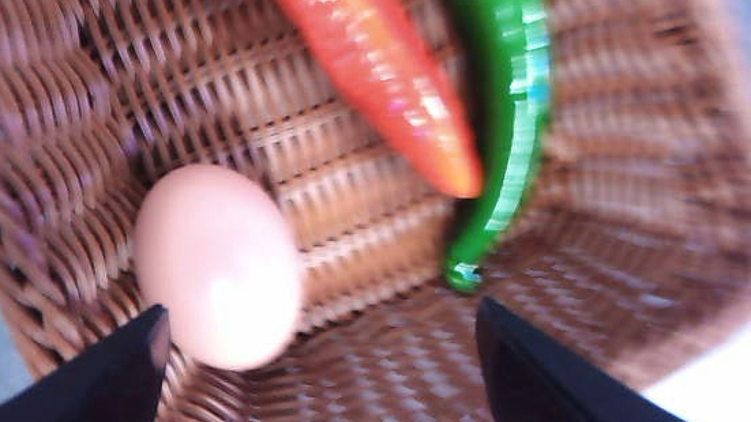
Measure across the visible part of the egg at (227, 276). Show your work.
Actual size ≈ 5.7 cm
Edge pixels: (158, 181), (281, 351)
Size in the image = √((281 - 158)² + (351 - 181)²) = 210 px
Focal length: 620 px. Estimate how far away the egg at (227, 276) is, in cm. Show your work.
Distance = focal length × actual size / size in the image = 620 × 5.7 / 210 = 16.8 cm
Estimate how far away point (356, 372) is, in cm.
18.9
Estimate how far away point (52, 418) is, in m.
0.081
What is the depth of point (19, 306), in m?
0.140
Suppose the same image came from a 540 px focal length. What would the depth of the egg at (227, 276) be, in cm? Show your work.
Distance = focal length × actual size / size in the image = 540 × 5.7 / 210 = 14.7 cm
